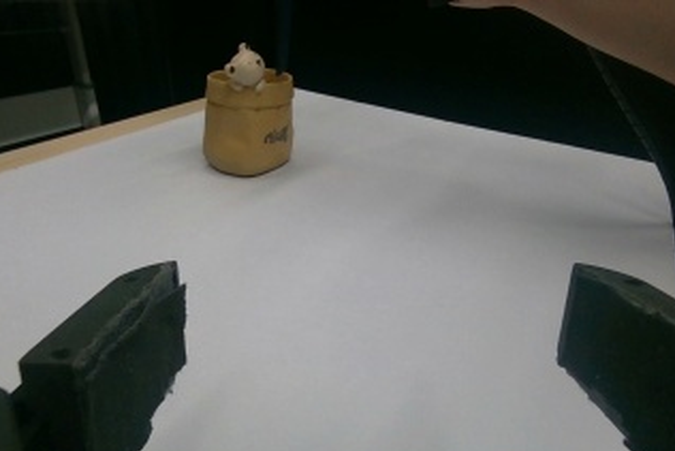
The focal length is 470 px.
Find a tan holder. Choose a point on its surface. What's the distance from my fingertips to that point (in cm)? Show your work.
Where the fingertips would meet: pixel (370, 287), depth: about 11.4 cm
Tan holder: pixel (246, 140), depth: about 39.1 cm
Forward = object depth - fingertip depth = 39.1 - 11.4 = 27.7 cm
Right of the fingertips: about -8.1 cm
Down from the fingertips: about -10.6 cm
Straight-line distance = sqrt(forward^2 + right^2 + down^2) = sqrt(27.7^2 + (-8.1)^2 + (-10.6)^2) = 30.7 cm
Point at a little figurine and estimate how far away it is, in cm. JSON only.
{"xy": [244, 69], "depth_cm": 35.7}
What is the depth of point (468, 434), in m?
0.204
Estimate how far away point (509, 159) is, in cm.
49.1
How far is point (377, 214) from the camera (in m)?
0.366
